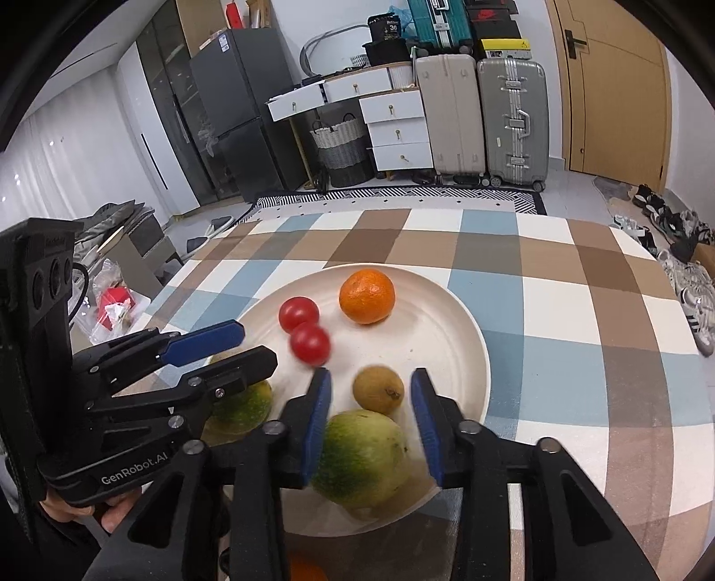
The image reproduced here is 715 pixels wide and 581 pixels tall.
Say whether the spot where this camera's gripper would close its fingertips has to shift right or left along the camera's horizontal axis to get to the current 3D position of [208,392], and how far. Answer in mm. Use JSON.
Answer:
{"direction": "left", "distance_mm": 76}

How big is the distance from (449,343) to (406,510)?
0.365 feet

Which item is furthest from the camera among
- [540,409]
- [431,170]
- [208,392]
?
[431,170]

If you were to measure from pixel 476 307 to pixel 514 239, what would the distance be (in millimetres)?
108

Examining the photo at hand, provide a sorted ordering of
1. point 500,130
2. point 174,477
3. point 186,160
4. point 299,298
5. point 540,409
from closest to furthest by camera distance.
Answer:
point 174,477, point 540,409, point 299,298, point 500,130, point 186,160

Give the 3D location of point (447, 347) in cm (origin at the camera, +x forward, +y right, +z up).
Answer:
(17.8, 5.2, -2.6)

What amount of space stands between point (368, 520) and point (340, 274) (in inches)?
7.46

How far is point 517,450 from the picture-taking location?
0.222ft

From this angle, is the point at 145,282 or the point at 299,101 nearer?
the point at 145,282

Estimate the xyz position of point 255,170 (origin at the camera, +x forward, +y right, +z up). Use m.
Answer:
(1.793, -0.892, 1.075)

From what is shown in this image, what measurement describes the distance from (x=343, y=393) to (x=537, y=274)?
0.637ft

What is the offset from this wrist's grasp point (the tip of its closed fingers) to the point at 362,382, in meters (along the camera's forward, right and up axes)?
(0.021, -0.006, -0.005)

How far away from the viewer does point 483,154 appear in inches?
55.89

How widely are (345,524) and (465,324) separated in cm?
13.7

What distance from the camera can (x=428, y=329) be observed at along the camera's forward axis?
19.3cm

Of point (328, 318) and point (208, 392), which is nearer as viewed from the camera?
point (208, 392)

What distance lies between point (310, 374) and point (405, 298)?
9.2 cm

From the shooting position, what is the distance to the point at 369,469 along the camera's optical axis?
3.86 inches

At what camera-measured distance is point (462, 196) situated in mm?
1470

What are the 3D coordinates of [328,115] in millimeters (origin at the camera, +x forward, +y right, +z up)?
(1595, -304, 1392)

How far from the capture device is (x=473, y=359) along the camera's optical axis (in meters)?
0.155

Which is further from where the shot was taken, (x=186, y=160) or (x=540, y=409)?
(x=186, y=160)

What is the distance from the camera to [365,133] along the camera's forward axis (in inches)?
63.60

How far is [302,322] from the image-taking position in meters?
0.204

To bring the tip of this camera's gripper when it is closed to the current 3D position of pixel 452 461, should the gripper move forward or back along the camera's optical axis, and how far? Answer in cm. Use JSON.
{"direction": "back", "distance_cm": 6.4}

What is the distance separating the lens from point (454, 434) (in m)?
0.075

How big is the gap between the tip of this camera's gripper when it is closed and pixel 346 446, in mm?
35
